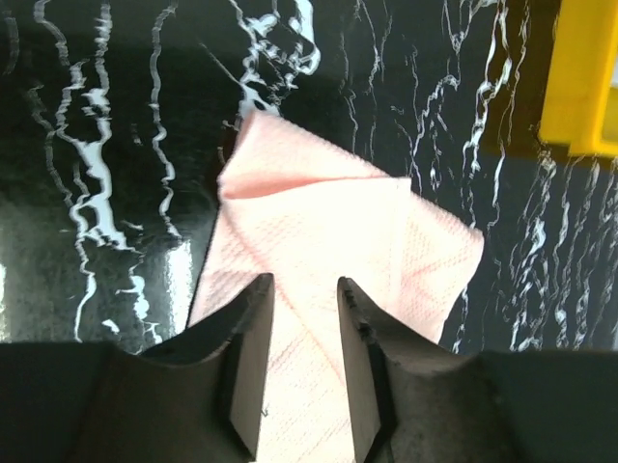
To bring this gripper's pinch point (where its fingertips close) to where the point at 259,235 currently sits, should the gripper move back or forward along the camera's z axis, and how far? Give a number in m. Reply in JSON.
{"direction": "forward", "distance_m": 0.104}

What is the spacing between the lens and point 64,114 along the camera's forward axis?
0.197 metres

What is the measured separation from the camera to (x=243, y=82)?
0.785ft

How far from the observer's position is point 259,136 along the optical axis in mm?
225

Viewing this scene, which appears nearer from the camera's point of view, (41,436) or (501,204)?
(41,436)

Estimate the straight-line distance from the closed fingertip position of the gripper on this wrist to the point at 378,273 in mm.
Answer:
167

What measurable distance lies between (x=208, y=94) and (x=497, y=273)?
349mm

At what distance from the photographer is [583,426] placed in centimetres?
3.0

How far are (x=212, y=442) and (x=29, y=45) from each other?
21.5cm

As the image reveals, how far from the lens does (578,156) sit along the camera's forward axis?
44.8 centimetres

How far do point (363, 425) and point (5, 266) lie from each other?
0.209 metres

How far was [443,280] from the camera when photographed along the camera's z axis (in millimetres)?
348

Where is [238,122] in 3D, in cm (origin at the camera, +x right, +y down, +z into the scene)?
(-4.6, -7.3, 24.3)

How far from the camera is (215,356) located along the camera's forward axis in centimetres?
6.8

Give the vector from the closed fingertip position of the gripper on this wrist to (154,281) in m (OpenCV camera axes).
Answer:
(-0.096, 0.010, 0.086)

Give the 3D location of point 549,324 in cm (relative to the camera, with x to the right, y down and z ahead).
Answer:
(31.5, 11.8, 49.0)

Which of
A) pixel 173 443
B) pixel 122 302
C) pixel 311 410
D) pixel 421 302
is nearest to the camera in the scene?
pixel 173 443

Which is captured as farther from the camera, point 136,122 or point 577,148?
point 577,148

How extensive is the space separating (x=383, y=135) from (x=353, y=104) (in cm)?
3.7

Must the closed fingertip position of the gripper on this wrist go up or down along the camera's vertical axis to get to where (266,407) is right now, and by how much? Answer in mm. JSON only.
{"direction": "down", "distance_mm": 115}

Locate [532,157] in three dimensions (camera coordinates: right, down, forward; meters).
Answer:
(0.240, -0.084, 0.403)

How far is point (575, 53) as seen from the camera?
0.359 metres

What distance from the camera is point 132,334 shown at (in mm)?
235

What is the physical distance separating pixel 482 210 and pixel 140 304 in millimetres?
322

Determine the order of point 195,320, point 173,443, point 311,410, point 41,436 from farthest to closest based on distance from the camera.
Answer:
point 311,410 > point 195,320 > point 173,443 > point 41,436

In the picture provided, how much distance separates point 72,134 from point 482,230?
1.176 feet

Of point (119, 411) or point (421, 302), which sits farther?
point (421, 302)
